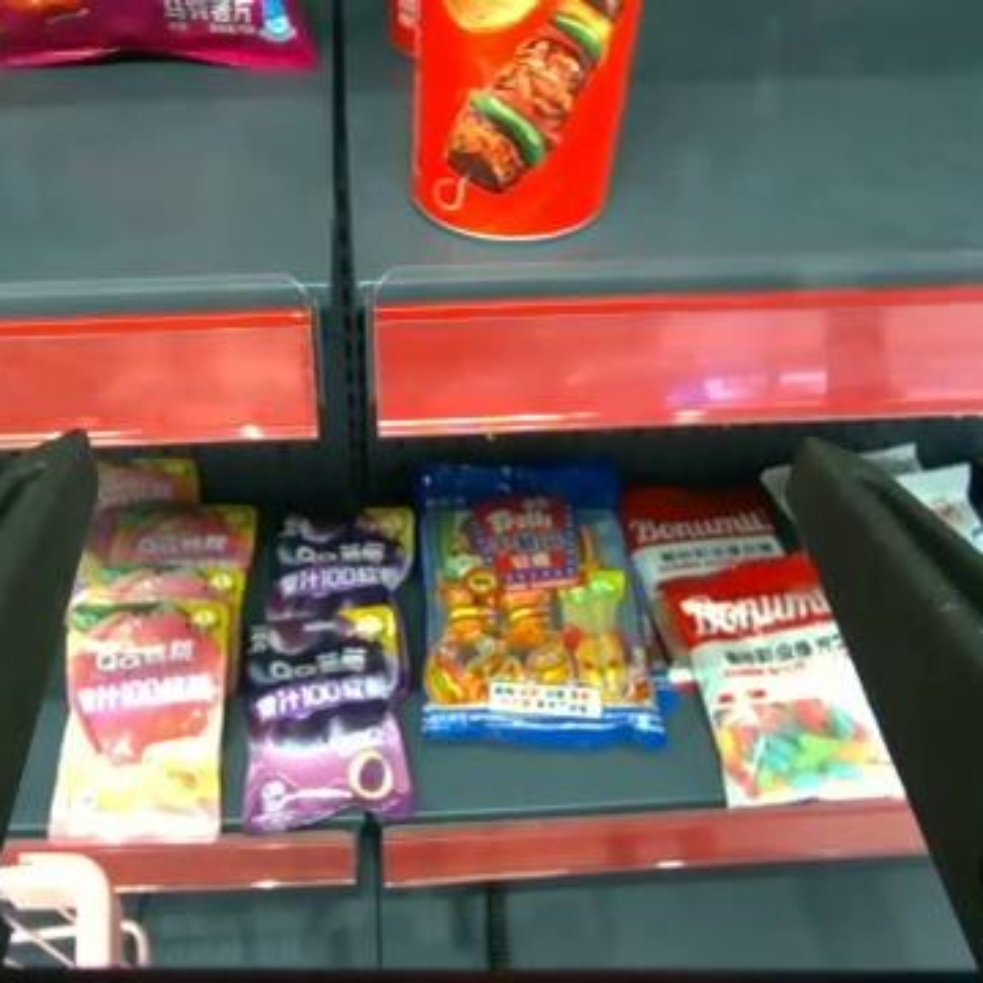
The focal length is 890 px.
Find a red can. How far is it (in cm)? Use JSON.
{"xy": [525, 58], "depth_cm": 23.9}
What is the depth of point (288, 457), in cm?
71.4
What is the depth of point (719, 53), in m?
0.367
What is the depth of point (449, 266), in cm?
26.2
